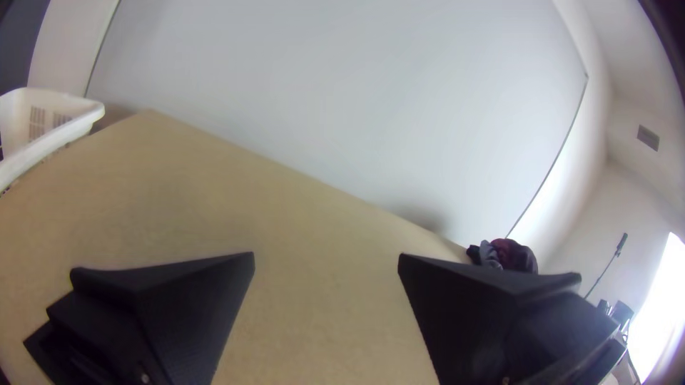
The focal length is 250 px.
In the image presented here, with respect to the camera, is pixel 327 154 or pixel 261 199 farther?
pixel 327 154

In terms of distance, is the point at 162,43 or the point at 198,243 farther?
the point at 162,43

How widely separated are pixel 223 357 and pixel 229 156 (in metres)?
0.326

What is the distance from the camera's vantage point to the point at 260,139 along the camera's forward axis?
2.110ft

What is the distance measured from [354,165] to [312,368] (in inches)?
24.06

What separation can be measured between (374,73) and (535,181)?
96.6 cm

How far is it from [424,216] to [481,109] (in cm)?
44.4

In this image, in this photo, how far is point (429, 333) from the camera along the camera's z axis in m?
0.076

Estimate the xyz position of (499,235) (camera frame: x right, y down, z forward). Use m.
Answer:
(0.892, 0.195, 1.016)

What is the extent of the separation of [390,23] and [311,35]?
21.4cm

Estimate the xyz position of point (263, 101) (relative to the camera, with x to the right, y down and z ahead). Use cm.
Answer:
(-15.9, -24.9, 59.2)

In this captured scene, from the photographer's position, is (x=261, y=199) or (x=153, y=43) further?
(x=153, y=43)

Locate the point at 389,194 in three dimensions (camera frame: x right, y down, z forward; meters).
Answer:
(0.211, -0.010, 0.792)

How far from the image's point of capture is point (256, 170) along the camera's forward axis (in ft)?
1.326

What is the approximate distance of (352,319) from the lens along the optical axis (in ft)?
0.781

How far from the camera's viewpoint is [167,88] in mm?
523

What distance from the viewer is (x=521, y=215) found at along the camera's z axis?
3.175ft

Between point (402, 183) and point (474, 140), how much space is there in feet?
1.014

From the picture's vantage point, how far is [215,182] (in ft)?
1.027

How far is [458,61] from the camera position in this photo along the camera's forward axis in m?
0.579

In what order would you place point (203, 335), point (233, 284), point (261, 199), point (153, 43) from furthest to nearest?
point (153, 43)
point (261, 199)
point (233, 284)
point (203, 335)

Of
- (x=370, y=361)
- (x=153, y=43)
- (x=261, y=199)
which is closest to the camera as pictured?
(x=370, y=361)

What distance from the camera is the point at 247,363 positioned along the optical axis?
5.68 inches
